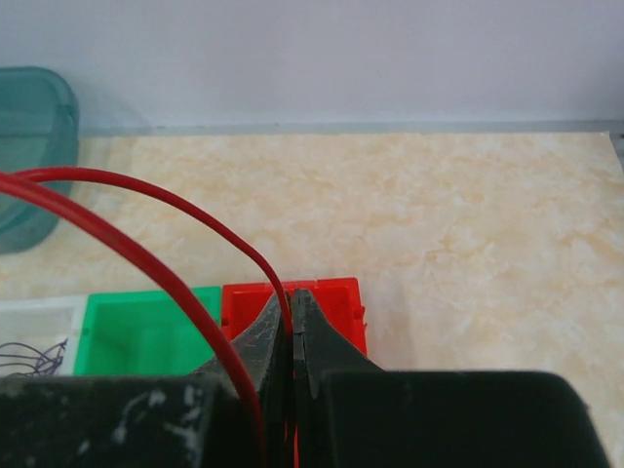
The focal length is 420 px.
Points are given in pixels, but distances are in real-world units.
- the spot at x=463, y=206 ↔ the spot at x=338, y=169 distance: 15.5 centimeters.
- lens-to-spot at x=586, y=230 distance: 47.2 centimeters.
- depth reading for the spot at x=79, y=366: 34.1 centimeters.
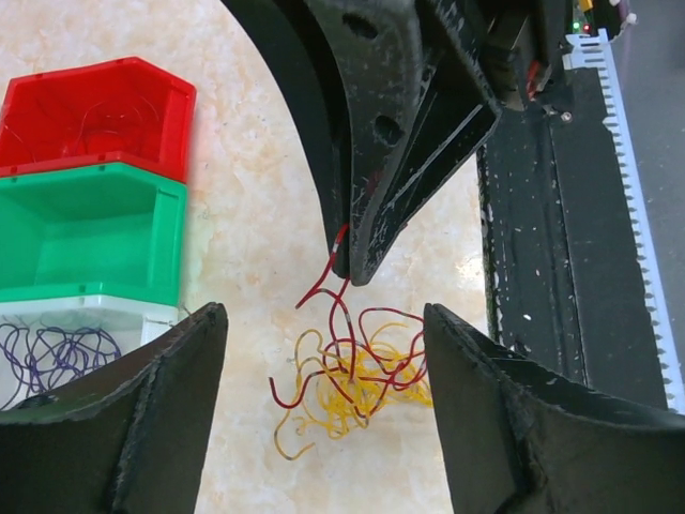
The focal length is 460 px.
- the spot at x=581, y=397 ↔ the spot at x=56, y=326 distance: 43.6 centimeters.
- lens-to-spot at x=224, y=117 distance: 50.1 centimeters.
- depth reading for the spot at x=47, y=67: 56.5 centimeters.
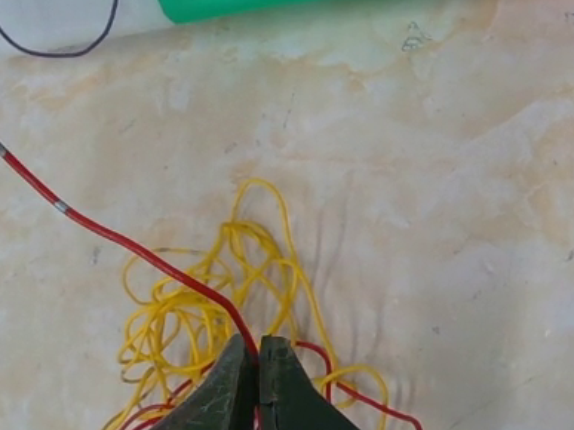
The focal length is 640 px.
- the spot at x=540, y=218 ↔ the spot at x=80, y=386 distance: 21.1 centimeters.
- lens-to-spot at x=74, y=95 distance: 33.5 centimeters.
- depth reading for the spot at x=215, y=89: 29.3 centimeters.
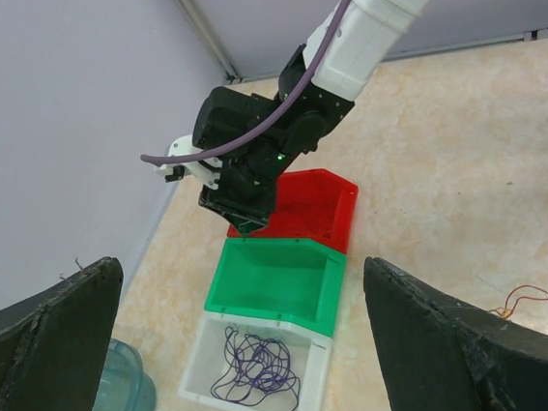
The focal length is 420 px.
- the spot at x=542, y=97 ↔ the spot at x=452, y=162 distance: 16.0 centimeters.
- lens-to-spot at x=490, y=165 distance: 62.8 centimeters.
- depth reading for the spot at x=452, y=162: 65.7 centimeters.
